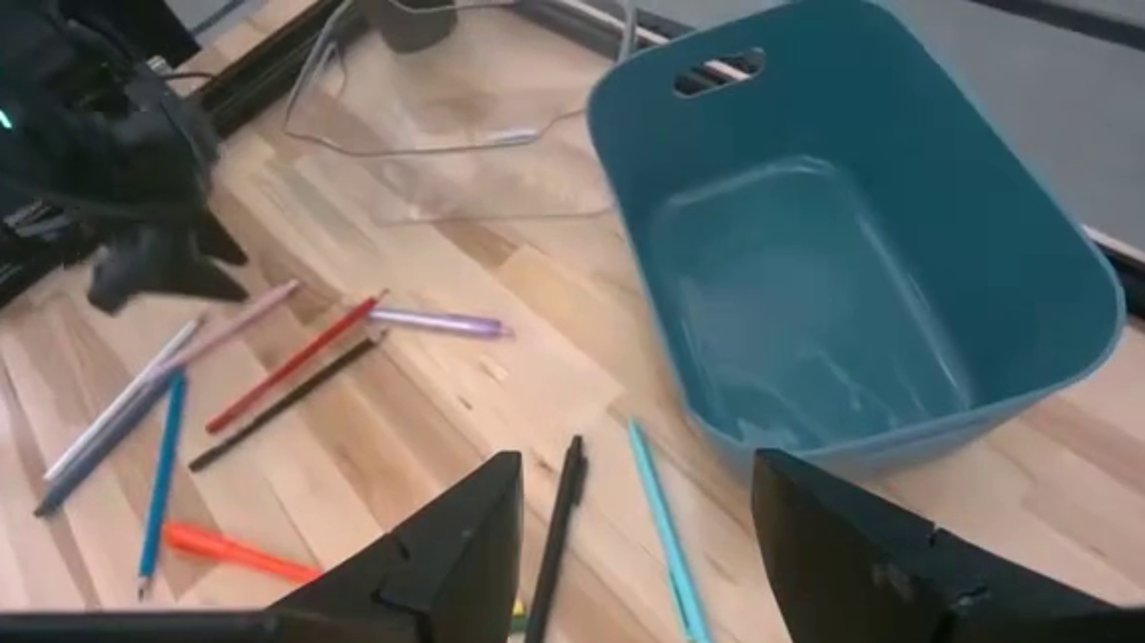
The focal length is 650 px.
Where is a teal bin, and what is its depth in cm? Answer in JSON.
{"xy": [853, 237], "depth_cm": 43.2}
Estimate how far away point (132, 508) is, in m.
0.471
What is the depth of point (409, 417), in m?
0.453
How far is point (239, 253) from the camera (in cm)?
53.0
